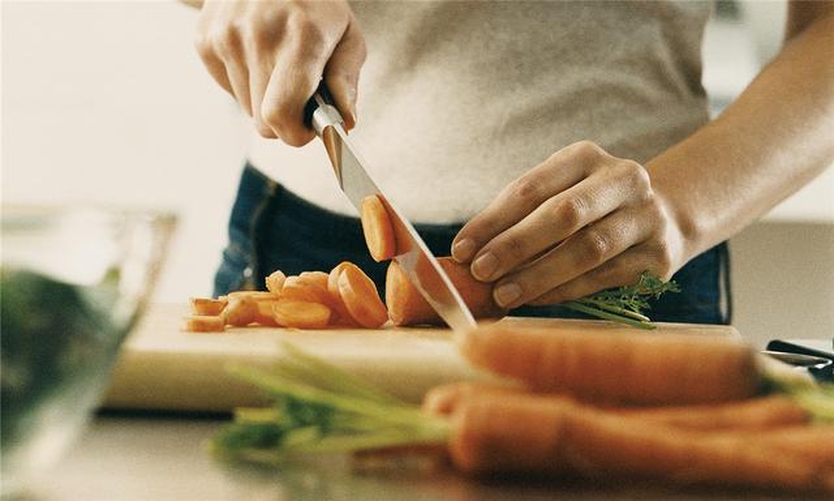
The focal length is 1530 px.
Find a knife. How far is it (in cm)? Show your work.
Position in the image: (402, 226)
Opposite edges: (310, 98), (464, 330)
Span in pixels = sqrt((464 - 310)^2 + (330 - 98)^2) = 278 px
Physical span ≈ 18.4 cm
Depth = focal length * physical span / span in pixels = 1530 * 18.4 / 278 = 101.3 cm
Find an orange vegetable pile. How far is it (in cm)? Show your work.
Position in the image: (295, 303)
Opposite edges: (185, 318), (378, 295)
Span in pixels = sqrt((378 - 185)^2 + (318 - 295)^2) = 194 px
Physical span ≈ 13.2 cm
Depth = focal length * physical span / span in pixels = 1530 * 13.2 / 194 = 104.1 cm
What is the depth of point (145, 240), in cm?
64.2
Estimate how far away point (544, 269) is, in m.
1.059
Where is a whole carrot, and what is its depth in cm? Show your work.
Position in the image: (657, 414)
Opposite edges: (425, 395), (808, 419)
Span in pixels = sqrt((808 - 425)^2 + (419 - 395)^2) = 384 px
Physical span ≈ 16.2 cm
Depth = focal length * physical span / span in pixels = 1530 * 16.2 / 384 = 64.5 cm
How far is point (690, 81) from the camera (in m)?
1.352
